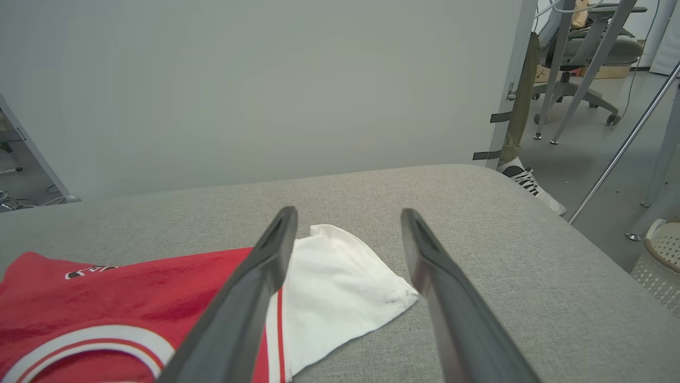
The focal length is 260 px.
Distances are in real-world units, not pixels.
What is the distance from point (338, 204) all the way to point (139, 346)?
255mm

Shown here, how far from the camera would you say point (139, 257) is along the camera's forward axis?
11.84 inches

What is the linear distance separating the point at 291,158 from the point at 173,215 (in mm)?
324

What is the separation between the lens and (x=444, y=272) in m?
0.08

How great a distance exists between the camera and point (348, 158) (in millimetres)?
648

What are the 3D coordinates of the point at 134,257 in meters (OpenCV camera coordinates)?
(-0.243, 0.077, 0.300)

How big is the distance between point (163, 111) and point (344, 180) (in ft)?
1.56

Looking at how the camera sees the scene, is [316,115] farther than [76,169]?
No

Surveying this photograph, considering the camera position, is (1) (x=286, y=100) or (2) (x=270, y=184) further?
(1) (x=286, y=100)

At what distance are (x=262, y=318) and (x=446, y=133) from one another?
0.62 metres

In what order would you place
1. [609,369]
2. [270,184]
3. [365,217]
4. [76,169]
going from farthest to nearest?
[76,169], [270,184], [365,217], [609,369]

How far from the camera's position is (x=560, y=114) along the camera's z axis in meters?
1.63

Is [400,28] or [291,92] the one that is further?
[291,92]

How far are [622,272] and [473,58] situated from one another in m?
0.44

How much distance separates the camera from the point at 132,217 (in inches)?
14.89

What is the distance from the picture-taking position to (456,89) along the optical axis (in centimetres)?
54.8

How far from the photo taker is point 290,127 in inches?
23.86

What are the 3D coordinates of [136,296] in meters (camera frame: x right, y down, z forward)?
(-0.171, 0.087, 0.213)

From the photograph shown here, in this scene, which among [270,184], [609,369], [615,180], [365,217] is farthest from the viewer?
[615,180]

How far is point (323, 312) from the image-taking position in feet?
0.74

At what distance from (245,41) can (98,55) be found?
32.7 cm

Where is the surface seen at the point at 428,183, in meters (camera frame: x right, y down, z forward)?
(0.139, -0.013, 0.407)

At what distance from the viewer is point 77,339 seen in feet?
0.61
